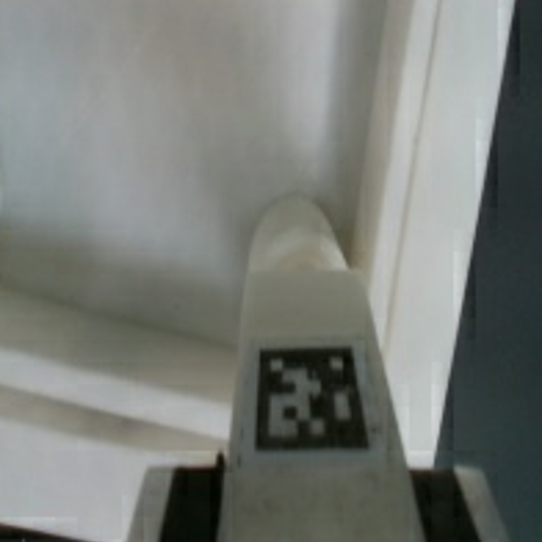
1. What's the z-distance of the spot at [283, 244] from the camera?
The spot at [283, 244] sits about 12.6 cm away.
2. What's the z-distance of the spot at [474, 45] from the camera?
The spot at [474, 45] sits about 11.9 cm away.
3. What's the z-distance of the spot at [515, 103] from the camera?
The spot at [515, 103] sits about 15.0 cm away.
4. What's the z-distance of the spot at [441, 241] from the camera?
The spot at [441, 241] sits about 12.8 cm away.
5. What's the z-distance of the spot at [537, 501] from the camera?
The spot at [537, 501] sits about 17.6 cm away.
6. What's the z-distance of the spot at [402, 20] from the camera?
The spot at [402, 20] sits about 12.3 cm away.
